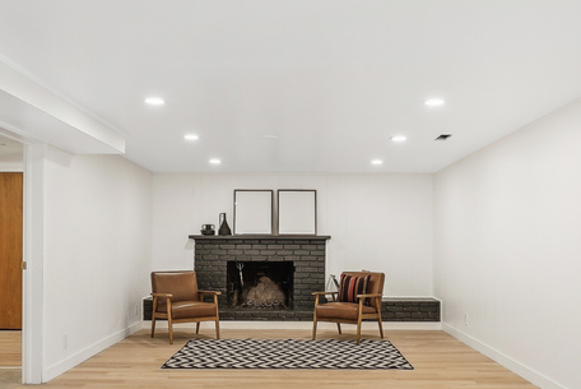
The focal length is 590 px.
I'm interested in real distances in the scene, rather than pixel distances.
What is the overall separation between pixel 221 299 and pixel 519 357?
440 cm

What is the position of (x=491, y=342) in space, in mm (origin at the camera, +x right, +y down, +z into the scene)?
(2116, 1570, 6173)

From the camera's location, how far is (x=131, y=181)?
301 inches

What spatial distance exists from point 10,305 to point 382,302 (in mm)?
4989

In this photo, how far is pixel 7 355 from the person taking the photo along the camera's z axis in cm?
633

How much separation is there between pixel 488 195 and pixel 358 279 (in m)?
2.00

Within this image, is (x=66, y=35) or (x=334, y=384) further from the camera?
(x=334, y=384)

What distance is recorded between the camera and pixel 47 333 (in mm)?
5144

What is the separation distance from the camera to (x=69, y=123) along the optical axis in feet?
14.6

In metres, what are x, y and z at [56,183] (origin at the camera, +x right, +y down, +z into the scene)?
(-2.14, -0.09, 5.46)

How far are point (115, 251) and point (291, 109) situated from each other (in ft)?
11.4

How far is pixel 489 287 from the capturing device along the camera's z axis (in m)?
6.27

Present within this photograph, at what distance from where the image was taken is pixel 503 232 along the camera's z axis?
19.2 ft

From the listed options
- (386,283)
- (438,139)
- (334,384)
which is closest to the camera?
(334,384)

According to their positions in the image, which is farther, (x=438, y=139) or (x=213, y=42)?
(x=438, y=139)

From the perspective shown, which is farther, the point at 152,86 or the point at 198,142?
the point at 198,142

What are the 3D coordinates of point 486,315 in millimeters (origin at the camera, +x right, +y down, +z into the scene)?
(2120, 1325, 6366)

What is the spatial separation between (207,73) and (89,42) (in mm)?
754

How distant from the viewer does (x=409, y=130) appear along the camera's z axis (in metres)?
5.52

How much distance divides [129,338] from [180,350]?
1.09 m

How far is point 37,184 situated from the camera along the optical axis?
5.17m

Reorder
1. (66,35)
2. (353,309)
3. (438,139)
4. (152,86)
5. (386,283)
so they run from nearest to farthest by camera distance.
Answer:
1. (66,35)
2. (152,86)
3. (438,139)
4. (353,309)
5. (386,283)

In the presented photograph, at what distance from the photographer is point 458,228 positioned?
745 cm
